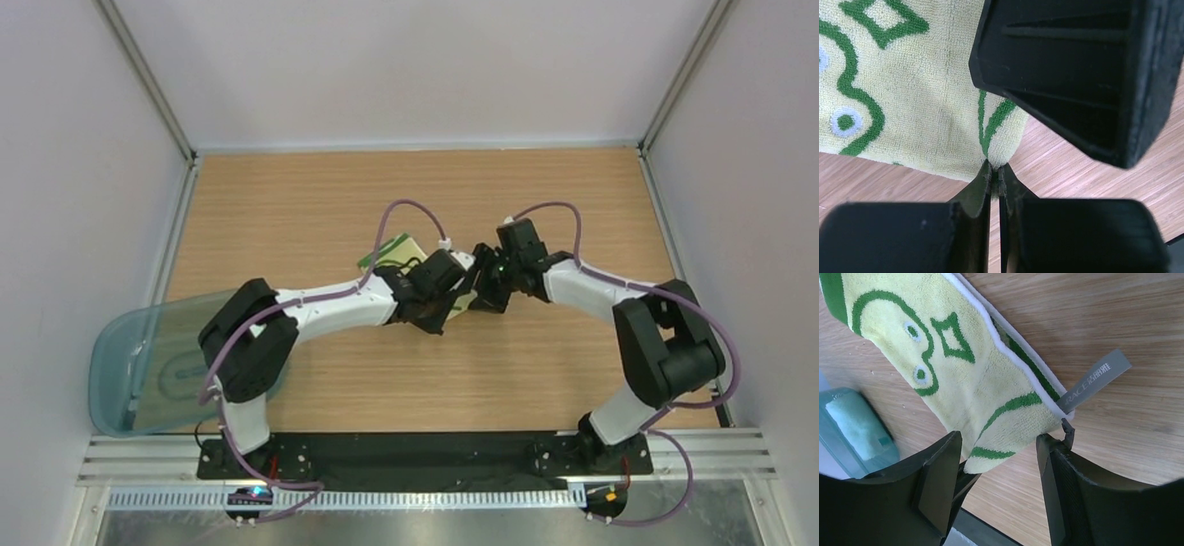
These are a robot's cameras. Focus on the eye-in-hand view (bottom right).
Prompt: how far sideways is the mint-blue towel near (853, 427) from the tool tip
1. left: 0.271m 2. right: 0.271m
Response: 1. left: 0.271m

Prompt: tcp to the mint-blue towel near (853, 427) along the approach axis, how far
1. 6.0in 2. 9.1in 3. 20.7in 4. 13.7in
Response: 1. 6.0in

